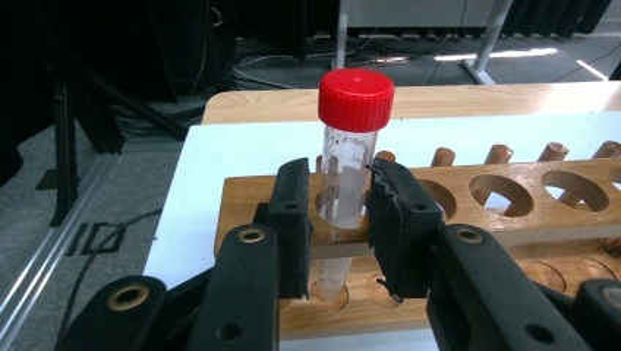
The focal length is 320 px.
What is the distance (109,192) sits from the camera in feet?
3.528

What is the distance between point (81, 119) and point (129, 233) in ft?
1.532

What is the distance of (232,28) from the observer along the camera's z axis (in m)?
1.679

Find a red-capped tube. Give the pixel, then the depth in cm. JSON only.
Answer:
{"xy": [349, 157], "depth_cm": 8.7}

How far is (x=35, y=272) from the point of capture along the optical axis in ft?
2.823

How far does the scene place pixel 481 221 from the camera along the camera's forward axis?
0.112 meters

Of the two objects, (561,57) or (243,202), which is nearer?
(243,202)

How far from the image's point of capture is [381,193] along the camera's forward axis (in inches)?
3.35

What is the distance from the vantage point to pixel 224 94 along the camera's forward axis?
37.5cm

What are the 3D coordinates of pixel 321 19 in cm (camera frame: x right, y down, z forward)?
(6.6, -96.1, 194.6)

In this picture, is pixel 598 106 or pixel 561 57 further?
pixel 561 57

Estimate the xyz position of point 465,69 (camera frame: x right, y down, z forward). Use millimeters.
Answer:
(837, -579, 1717)

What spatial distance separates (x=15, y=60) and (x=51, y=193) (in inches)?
16.61

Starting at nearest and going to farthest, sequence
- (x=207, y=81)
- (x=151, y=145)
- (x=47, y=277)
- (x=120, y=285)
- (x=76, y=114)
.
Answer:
(x=120, y=285), (x=47, y=277), (x=76, y=114), (x=151, y=145), (x=207, y=81)

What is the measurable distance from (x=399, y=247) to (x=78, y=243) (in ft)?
3.686

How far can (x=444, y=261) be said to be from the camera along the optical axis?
65mm

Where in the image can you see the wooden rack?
[511, 212]

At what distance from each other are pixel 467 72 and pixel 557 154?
1777 mm

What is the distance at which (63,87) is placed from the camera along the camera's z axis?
99.5 cm
